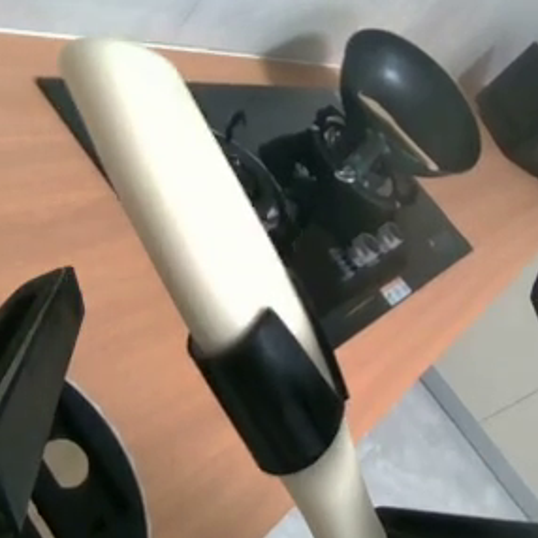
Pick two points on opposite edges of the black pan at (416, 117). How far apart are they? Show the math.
Real span ≈ 26.5 cm
Endpoints: (344, 58), (473, 164)
Apparent span = √((473 − 344)² + (164 − 58)²) = 167 px
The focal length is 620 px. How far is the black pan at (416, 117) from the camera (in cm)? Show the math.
Depth = focal length × real span ÷ apparent span = 620 × 26.5 ÷ 167 = 98.4 cm
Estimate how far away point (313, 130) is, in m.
0.92
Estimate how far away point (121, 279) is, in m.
0.57
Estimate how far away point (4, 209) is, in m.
0.53
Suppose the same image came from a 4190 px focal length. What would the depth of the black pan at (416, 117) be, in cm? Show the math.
Depth = focal length × real span ÷ apparent span = 4190 × 26.5 ÷ 167 = 664.9 cm
